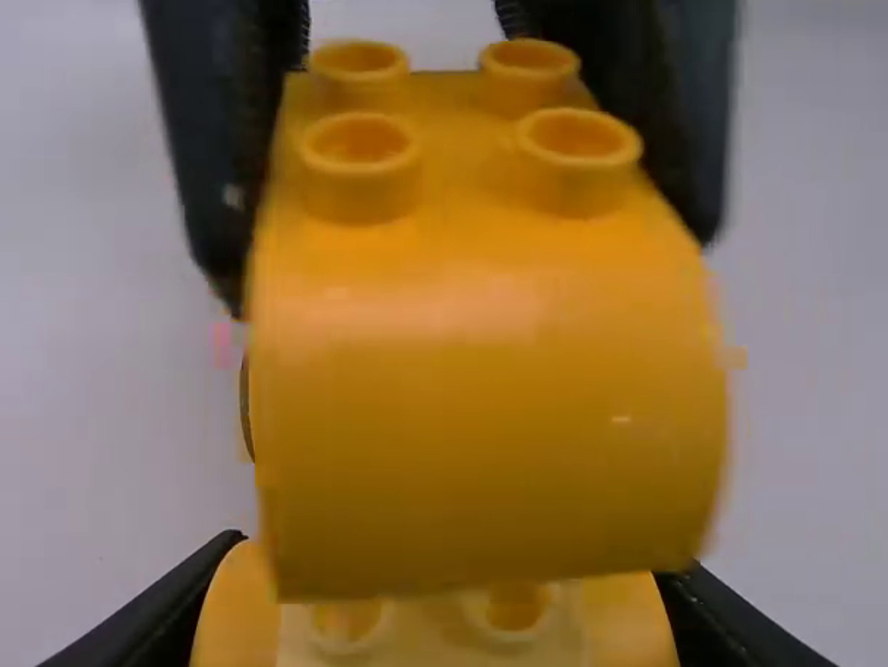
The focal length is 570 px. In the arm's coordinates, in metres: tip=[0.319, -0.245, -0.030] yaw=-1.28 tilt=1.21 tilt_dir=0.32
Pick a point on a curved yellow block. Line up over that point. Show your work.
Curved yellow block: pixel (493, 419)
Going straight down, the gripper lands at: (434, 559)
Error right in the picture ≈ 0.009 m
Error up in the picture ≈ -0.016 m (measured in the arm's xy plane; from this camera angle, the point appears above the landing spot)
Picture right, in the arm's axes = (cos(yaw), sin(yaw)) = (cos(-1.28), sin(-1.28)) = (0.287, -0.958)
Picture up, in the arm's axes = (-sin(yaw), cos(yaw)) = (0.958, 0.287)
Move = error right * picture right + error up * picture up = 0.009 * (0.287, -0.958) + (-0.016) * (0.958, 0.287) = (-0.013, -0.013) m
Target = tip + move = (0.319, -0.245) + (-0.013, -0.013) = (0.306, -0.258) m
Distance to move = sqrt((-0.013)^2 + (-0.013)^2) = 0.018 m
Lined up to begin with (within 0.02 m)? 0.018 < 0.02, so yes
